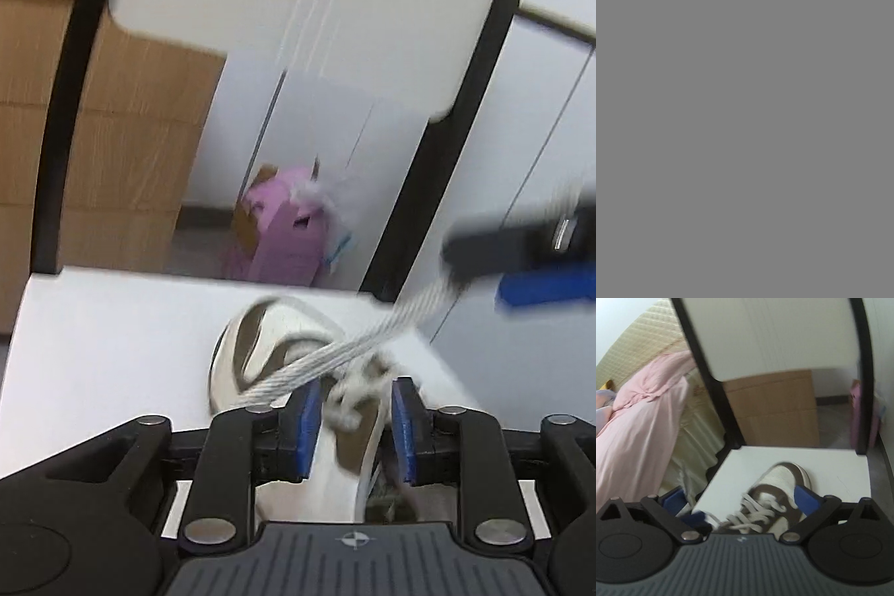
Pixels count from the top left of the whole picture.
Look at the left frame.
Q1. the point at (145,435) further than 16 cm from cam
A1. No

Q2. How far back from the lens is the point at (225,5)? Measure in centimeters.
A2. About 29.7 cm

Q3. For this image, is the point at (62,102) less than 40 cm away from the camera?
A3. Yes

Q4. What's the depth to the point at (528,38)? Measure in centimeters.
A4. About 56.2 cm

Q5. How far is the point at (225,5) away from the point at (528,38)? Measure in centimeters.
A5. About 48.0 cm

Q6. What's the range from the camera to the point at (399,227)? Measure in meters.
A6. About 0.462 m

